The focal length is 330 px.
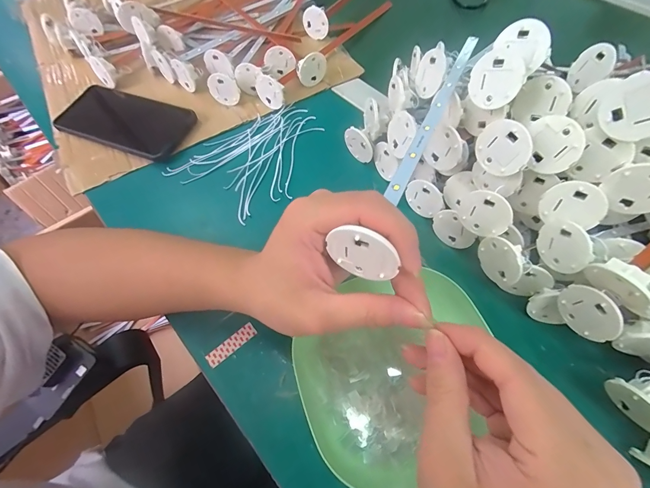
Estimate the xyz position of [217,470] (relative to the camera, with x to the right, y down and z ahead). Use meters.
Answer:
(-0.127, 0.266, 0.386)

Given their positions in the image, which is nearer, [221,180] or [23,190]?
[221,180]

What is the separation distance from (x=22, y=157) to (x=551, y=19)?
1468 mm

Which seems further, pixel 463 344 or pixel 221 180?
pixel 221 180

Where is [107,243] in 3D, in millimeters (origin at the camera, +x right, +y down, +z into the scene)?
(-174, 0, 261)

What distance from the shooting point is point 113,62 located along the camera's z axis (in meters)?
0.438

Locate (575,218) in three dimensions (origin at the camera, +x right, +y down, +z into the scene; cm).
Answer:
(17.9, -1.8, 23.3)

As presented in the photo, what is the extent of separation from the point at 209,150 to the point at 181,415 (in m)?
0.328

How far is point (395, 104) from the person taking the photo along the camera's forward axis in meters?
0.301

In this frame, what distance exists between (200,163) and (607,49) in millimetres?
397

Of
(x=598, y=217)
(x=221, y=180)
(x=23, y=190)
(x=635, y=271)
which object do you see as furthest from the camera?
(x=23, y=190)

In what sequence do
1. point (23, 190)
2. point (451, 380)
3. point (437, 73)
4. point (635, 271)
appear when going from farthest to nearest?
point (23, 190), point (437, 73), point (635, 271), point (451, 380)

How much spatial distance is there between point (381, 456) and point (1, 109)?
5.552 ft

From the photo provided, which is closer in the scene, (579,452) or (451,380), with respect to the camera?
(579,452)

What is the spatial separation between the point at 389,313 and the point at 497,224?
136 millimetres

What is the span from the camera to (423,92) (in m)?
0.300

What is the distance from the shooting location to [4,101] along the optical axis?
3.919 feet

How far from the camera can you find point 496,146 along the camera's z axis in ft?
0.779

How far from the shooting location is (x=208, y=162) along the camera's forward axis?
0.368 metres

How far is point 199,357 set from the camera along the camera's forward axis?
0.269 m

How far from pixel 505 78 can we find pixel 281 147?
22.6 centimetres

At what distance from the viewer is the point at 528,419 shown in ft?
0.420

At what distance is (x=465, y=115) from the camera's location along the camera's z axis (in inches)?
10.90
